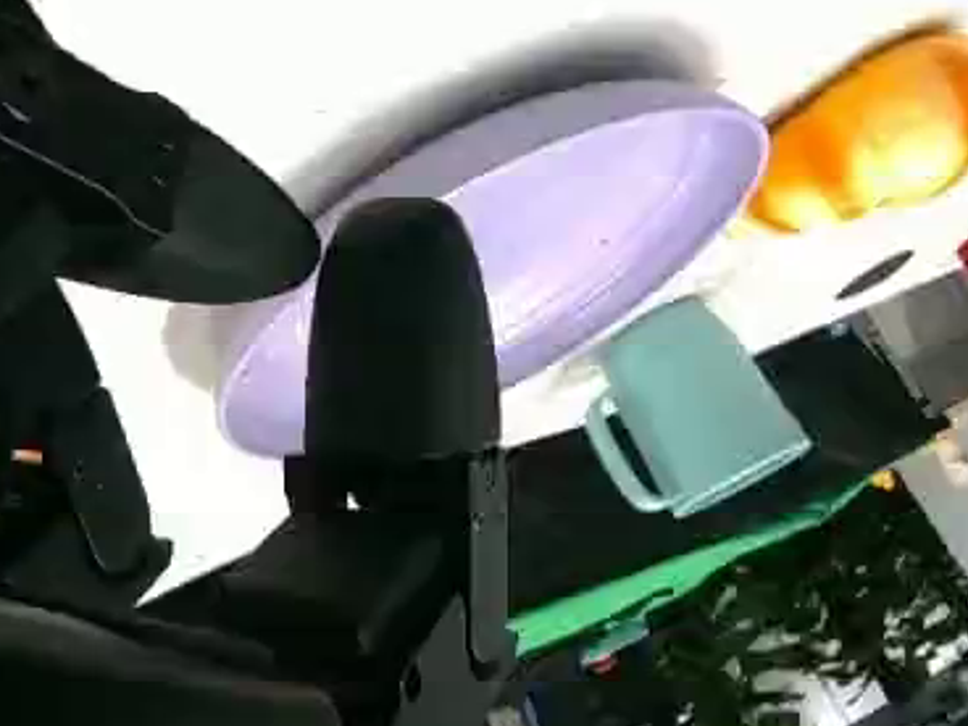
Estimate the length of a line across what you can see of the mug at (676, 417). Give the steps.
Real size ~ 9.3 cm
Endpoints: (606, 468), (754, 362)
Size in the image = sqrt((754 - 606)**2 + (468 - 362)**2) = 182 px
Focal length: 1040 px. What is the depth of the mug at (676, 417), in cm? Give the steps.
Distance from the camera = focal length * real size / size in the image = 1040 * 9.3 / 182 = 53.1 cm
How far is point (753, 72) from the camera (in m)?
0.328
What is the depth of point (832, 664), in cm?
388.4
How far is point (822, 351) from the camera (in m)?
1.153
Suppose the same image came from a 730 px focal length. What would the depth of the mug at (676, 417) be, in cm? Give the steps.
Distance from the camera = focal length * real size / size in the image = 730 * 9.3 / 182 = 37.3 cm
